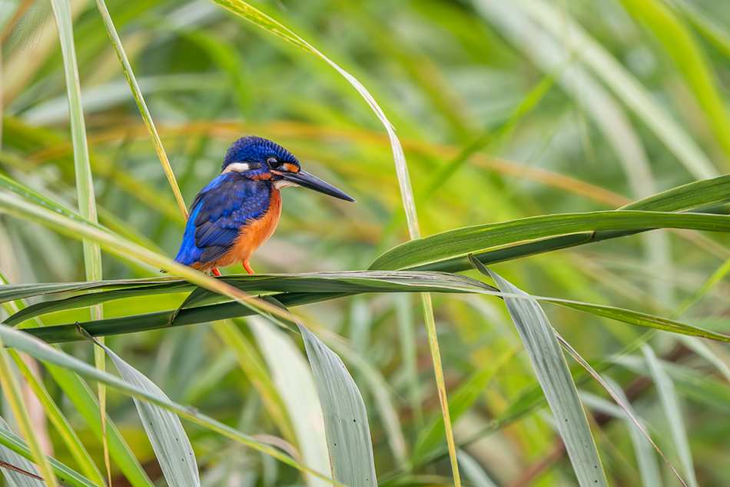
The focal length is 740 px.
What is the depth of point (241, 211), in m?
0.716
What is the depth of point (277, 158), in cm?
77.6
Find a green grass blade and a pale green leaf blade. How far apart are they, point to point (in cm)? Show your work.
Green grass blade: pixel (265, 286), depth ≈ 54.1 cm
Pale green leaf blade: pixel (555, 385), depth ≈ 51.5 cm
Gap across the image ≈ 21.5 cm
Depth gap = 54.1 - 51.5 = 2.6 cm
Total distance = √(gap across the image² + depth gap²) = √(21.5² + 2.6²) = 21.7 cm
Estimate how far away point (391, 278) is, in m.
0.516
